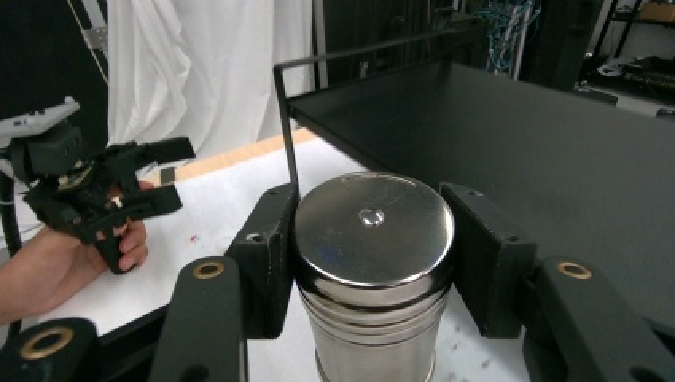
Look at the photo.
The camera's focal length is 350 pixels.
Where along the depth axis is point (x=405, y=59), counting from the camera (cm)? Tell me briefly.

Estimated at 132.8 centimeters.

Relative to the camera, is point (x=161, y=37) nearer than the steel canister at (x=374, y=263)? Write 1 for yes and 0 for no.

0

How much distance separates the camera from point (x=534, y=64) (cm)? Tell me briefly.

Close to 208.8 centimeters.

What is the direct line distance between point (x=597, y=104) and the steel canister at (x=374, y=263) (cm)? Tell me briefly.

Best guess: 30.6 centimeters.

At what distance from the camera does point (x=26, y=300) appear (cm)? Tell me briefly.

Looks like 29.3 centimeters.

